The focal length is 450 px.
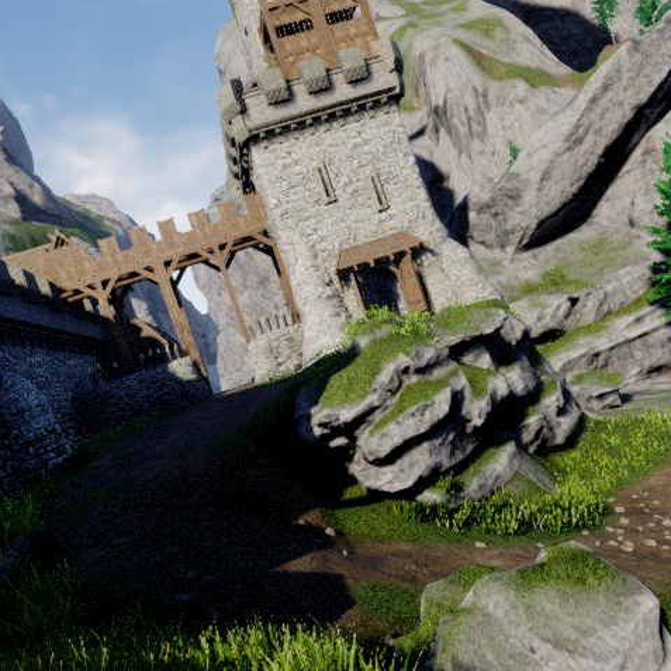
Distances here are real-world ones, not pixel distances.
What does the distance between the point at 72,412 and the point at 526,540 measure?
2564cm

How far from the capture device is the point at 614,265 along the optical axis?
103ft

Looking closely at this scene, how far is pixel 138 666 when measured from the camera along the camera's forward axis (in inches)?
172

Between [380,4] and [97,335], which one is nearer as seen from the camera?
[97,335]

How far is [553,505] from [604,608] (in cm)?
911

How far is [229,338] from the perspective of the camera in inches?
3117

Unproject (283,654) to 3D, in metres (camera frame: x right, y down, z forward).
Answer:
(-0.52, 3.17, 4.16)

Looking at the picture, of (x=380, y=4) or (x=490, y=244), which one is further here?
(x=380, y=4)

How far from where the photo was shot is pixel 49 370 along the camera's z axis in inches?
1005

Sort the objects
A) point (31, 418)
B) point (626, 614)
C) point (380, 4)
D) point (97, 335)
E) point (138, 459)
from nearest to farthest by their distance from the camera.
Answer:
1. point (626, 614)
2. point (138, 459)
3. point (31, 418)
4. point (97, 335)
5. point (380, 4)

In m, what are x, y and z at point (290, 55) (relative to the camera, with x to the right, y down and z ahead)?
(-2.88, -17.19, 29.65)

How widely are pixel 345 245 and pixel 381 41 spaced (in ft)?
41.4

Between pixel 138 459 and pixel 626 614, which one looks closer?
pixel 626 614

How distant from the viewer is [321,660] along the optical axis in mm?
4491

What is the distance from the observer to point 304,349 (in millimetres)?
28758

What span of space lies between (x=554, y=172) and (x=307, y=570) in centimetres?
3267

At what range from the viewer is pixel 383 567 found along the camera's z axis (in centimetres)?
1011

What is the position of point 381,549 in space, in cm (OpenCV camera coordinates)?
(123, 571, 1155)

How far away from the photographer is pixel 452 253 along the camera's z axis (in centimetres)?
2939

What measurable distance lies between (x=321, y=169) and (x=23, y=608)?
89.9 ft

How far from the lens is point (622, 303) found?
2979cm

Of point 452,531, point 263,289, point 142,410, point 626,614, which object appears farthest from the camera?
point 263,289

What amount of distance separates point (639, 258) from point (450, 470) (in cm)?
2454
